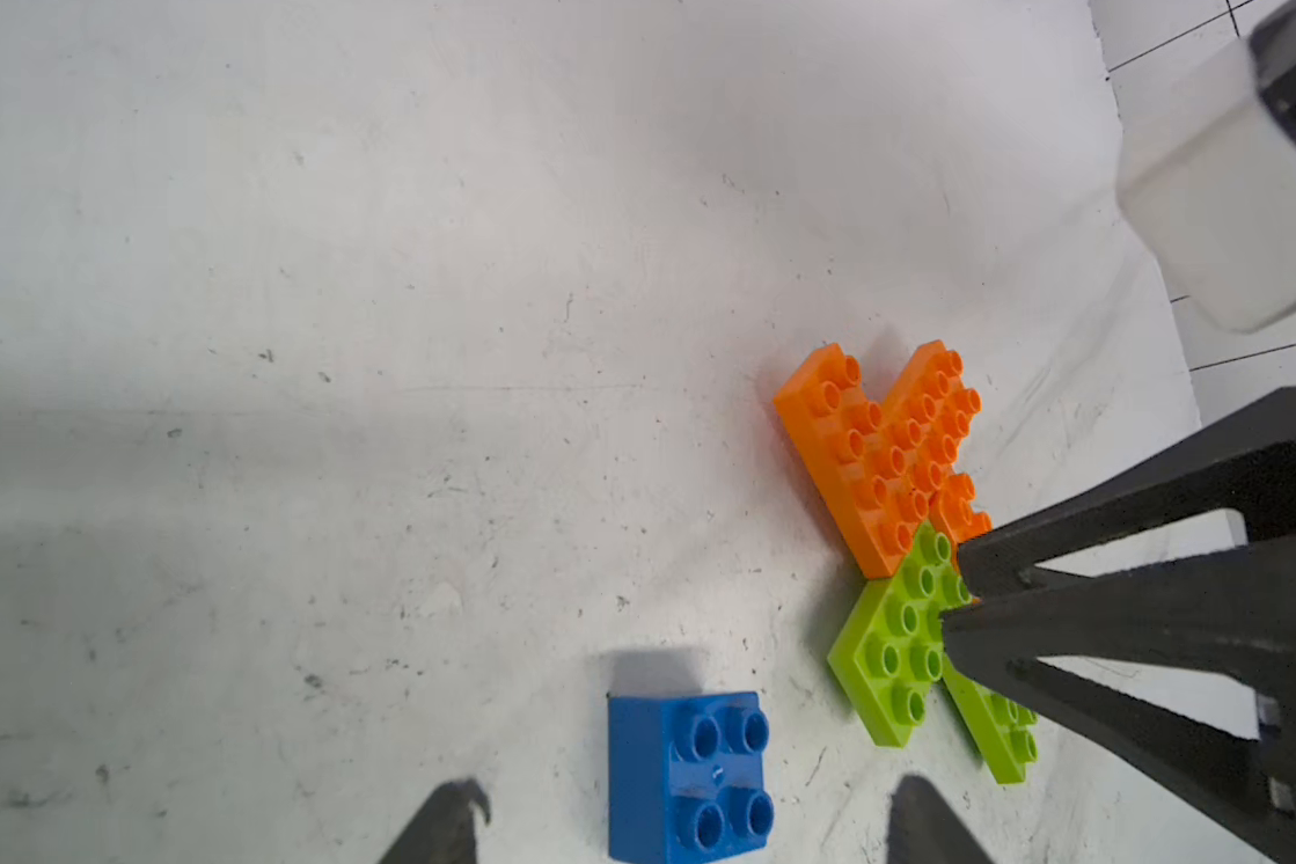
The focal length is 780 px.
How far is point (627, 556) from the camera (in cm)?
19.5
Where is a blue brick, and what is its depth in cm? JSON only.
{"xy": [687, 802], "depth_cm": 16.6}
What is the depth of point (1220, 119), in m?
0.10
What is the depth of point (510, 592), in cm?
17.1
